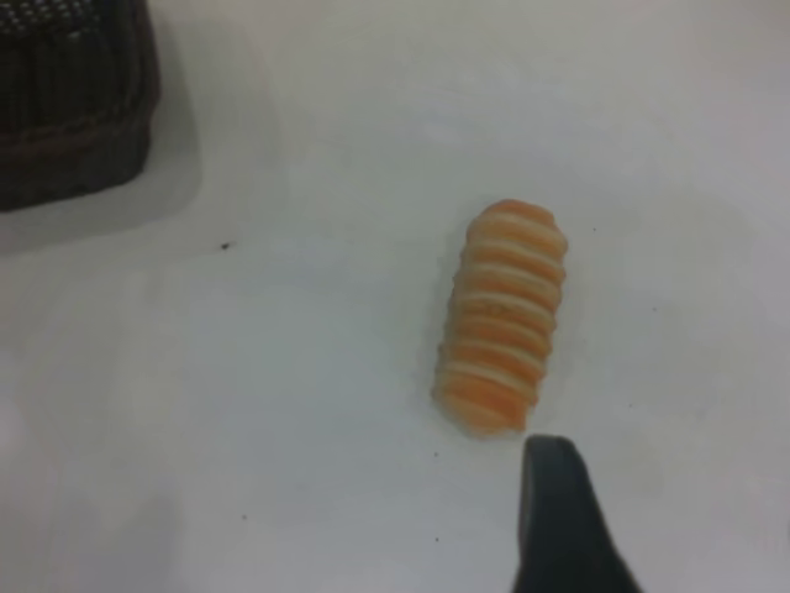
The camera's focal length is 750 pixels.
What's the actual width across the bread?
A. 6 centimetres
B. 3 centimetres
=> A
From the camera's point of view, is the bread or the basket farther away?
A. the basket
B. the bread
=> A
